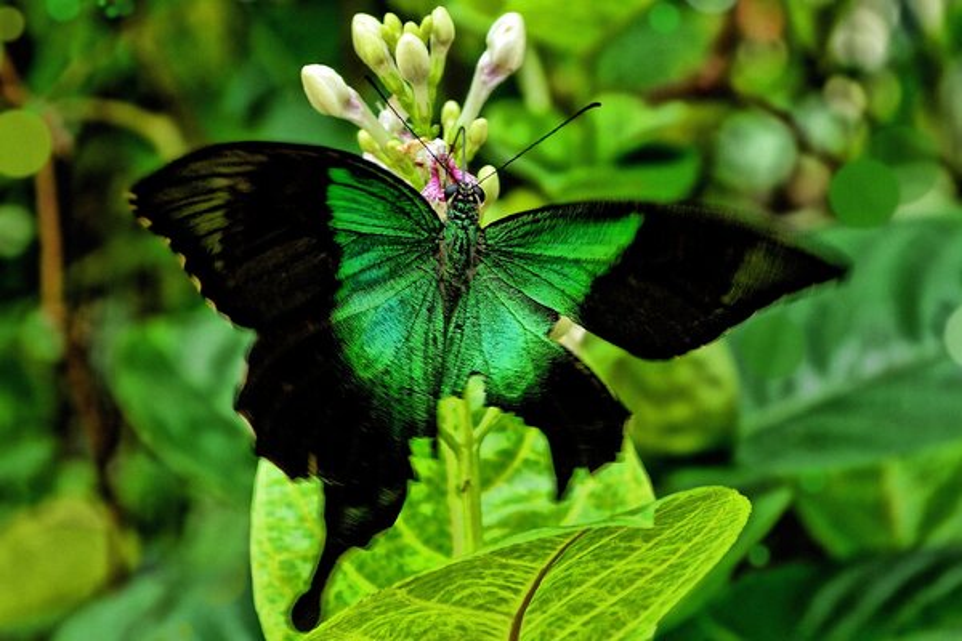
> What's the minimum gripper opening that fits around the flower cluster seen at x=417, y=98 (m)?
0.024 meters
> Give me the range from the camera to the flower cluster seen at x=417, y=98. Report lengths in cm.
23.9 centimeters
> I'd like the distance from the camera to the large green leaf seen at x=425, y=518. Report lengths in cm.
26.4 centimeters
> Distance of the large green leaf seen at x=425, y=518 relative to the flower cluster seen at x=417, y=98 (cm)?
5.9 centimeters
